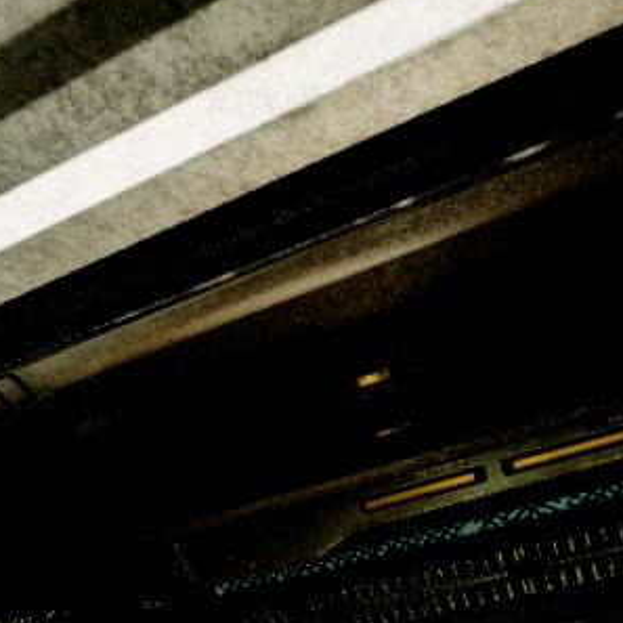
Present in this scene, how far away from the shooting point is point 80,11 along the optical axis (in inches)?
31.8

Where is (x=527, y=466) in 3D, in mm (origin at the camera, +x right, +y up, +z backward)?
(1079, -815, -3593)

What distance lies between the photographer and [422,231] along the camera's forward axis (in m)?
2.21

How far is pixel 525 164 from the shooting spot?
6.80 feet

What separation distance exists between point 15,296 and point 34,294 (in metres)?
0.03

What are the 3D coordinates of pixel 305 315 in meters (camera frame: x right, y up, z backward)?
(-0.04, -0.03, -2.80)

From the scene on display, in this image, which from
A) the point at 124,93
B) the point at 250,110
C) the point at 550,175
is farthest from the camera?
the point at 550,175

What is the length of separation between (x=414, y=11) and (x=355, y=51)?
0.08m

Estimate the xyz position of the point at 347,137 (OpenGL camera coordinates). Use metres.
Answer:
(0.04, 0.24, -1.04)

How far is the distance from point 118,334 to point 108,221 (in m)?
1.26

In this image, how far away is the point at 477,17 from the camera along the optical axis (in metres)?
0.96

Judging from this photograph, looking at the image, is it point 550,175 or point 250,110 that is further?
point 550,175

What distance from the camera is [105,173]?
3.19ft

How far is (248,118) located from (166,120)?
4.4 inches

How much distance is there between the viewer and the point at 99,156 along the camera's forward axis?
3.11 ft

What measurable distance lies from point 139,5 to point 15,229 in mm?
374

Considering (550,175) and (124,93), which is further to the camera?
(550,175)

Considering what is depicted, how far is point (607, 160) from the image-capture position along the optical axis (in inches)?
85.5

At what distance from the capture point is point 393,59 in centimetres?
97

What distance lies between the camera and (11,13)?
785mm

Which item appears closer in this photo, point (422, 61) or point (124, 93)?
point (124, 93)

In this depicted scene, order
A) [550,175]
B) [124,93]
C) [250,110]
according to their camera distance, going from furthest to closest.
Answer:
[550,175] → [250,110] → [124,93]

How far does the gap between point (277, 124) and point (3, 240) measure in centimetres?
44
